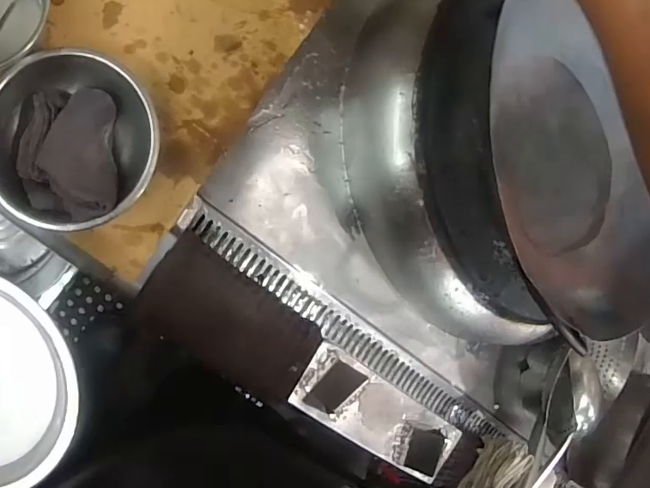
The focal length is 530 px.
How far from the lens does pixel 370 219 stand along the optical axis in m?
0.62

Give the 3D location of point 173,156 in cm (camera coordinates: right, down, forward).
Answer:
(-14.1, -8.2, 47.8)

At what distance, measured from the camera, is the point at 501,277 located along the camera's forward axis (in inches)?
23.50

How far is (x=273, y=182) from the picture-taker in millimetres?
584

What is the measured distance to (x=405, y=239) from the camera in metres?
0.60

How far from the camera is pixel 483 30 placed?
547 mm

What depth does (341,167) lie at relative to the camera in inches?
24.37

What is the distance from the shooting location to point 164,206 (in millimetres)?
478

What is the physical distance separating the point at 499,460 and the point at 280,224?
1.392ft

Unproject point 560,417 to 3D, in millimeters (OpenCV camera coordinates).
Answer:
(395, 285, 778)

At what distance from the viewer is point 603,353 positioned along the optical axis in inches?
31.52

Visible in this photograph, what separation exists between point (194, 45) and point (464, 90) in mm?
287

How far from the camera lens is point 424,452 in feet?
2.03

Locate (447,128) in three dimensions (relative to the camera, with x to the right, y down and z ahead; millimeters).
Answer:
(134, -120, 552)
